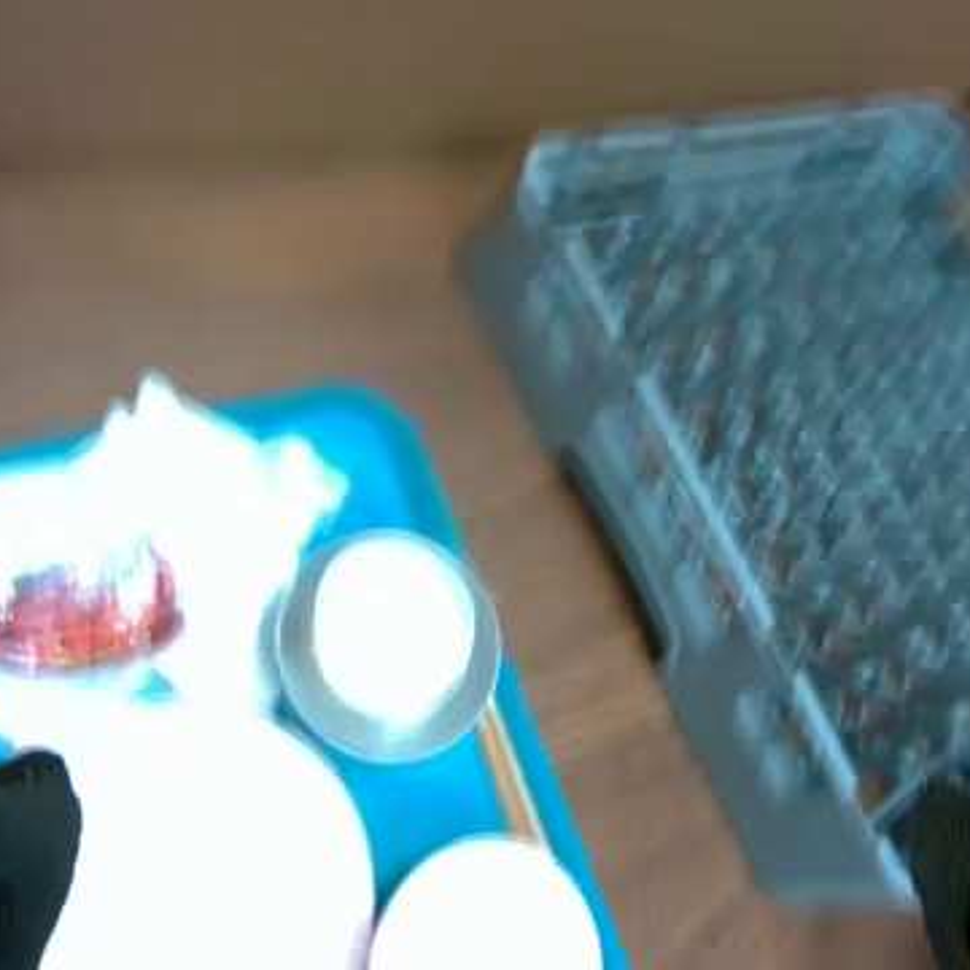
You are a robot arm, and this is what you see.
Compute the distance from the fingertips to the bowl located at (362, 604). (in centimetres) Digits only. 31.5
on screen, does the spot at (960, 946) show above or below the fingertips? below
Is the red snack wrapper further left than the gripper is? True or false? true
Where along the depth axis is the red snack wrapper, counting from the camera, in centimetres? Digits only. 40.9
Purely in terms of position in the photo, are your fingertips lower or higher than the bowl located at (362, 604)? lower
